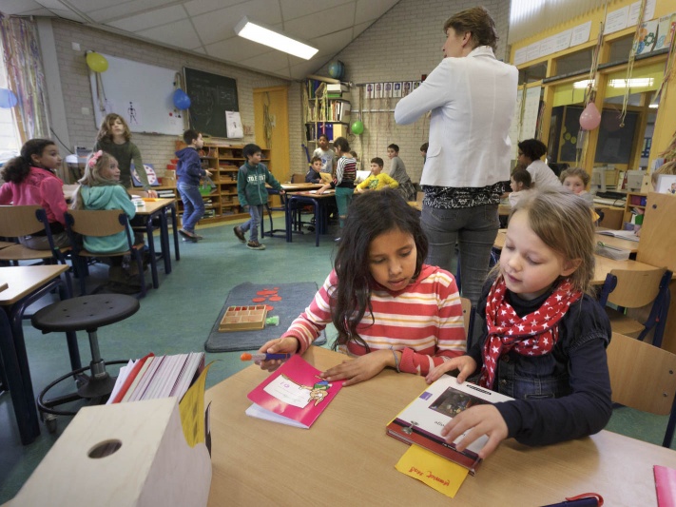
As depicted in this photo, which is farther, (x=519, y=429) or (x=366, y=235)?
(x=366, y=235)

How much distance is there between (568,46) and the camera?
4893 mm

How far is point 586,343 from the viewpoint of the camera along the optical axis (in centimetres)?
86

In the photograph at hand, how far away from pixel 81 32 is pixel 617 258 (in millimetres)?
6469

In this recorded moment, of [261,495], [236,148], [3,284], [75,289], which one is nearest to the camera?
[261,495]

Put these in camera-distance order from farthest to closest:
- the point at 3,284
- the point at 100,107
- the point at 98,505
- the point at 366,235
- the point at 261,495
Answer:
1. the point at 100,107
2. the point at 3,284
3. the point at 366,235
4. the point at 261,495
5. the point at 98,505

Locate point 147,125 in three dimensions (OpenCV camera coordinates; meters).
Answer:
(-2.97, -2.01, 5.99)

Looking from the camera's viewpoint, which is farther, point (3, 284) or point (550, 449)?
point (3, 284)

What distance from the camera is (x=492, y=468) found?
65cm

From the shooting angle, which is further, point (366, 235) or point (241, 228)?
point (241, 228)

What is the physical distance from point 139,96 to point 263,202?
105 inches

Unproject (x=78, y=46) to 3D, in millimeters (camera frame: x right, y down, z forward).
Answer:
(-3434, -2741, 5060)

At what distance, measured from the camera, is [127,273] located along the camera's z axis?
3.75 metres

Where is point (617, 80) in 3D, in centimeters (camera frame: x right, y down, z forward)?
(319, -197, 442)

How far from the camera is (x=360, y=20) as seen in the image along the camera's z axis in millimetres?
7387

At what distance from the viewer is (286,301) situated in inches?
132

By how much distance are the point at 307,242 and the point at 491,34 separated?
164 inches

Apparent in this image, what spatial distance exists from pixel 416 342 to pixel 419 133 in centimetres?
733

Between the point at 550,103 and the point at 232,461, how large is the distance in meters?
6.21

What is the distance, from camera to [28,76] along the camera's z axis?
465 cm

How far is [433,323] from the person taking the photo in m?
1.15

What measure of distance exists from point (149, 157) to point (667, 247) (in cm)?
642

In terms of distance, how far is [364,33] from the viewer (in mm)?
7915
